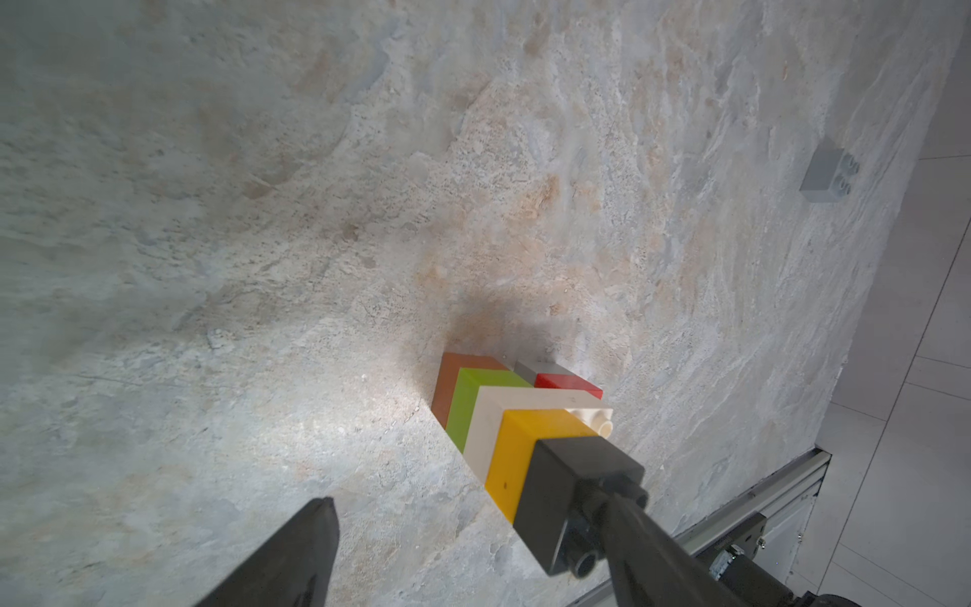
Give me the side offset to the loose grey lego brick at (829, 176), measured from the fingertips. I need it in mm. No need to be exact.
Answer:
right: 291 mm
Compute the distance along the gripper's forward axis from the finger tips to the loose grey lego brick at (829, 176). I need it in mm. No need to be exact.
Answer:
231 mm
How far above or below the gripper's pointing line does the loose grey lego brick at (829, 176) sit in the in-hand camera (mm)? No need to be exact.
Answer:
up: 61 mm
